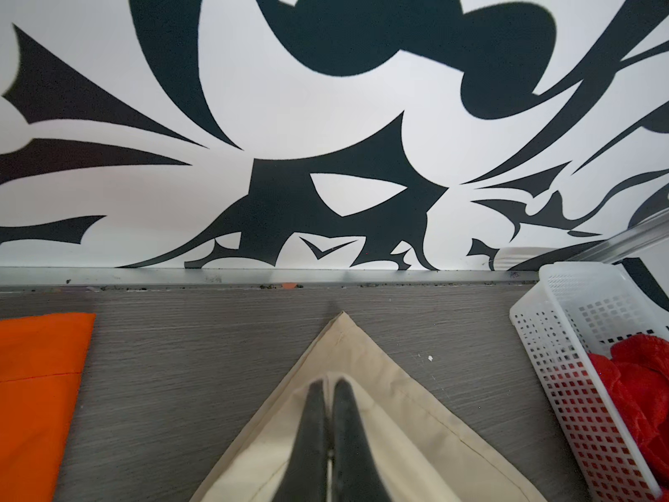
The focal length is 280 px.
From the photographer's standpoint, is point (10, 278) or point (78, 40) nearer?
point (78, 40)

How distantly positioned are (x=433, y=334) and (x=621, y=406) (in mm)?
279

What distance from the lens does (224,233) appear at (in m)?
0.332

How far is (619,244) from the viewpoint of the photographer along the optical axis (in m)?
0.565

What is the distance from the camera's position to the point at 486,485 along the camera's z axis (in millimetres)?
377

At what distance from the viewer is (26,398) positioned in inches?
8.99

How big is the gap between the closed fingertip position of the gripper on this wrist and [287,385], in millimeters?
270

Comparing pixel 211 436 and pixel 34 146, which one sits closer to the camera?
pixel 34 146

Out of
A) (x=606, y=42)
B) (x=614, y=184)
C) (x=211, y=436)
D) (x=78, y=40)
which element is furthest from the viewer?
(x=614, y=184)

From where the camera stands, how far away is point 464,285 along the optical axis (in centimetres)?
54.1

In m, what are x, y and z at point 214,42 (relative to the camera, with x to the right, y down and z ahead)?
(-0.077, -0.124, 0.172)

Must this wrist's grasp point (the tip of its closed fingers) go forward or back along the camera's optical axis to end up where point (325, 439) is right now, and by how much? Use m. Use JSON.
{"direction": "back", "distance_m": 0.023}

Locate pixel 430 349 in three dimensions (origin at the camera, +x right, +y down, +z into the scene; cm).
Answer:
(14.7, 14.1, 44.2)

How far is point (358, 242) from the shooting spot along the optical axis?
0.409m

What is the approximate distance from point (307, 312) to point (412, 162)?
227 mm

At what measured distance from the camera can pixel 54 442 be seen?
0.229 metres

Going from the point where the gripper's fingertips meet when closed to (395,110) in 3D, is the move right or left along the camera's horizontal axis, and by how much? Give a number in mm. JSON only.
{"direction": "right", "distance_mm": 56}

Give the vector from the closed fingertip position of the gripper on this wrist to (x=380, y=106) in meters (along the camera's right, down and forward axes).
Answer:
(0.043, -0.162, 0.139)

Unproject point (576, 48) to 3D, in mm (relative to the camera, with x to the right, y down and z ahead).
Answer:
(192, -151, 225)

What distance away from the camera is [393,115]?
24.5 cm

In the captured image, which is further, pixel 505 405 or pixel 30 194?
pixel 505 405

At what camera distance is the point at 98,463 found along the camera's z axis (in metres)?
0.250

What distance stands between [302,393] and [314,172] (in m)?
0.234

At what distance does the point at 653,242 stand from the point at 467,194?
1.494 feet

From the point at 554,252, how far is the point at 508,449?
370mm

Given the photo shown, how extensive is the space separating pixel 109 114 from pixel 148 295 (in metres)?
0.199

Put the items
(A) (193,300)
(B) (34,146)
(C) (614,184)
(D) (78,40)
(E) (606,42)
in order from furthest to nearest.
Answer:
1. (C) (614,184)
2. (A) (193,300)
3. (E) (606,42)
4. (B) (34,146)
5. (D) (78,40)
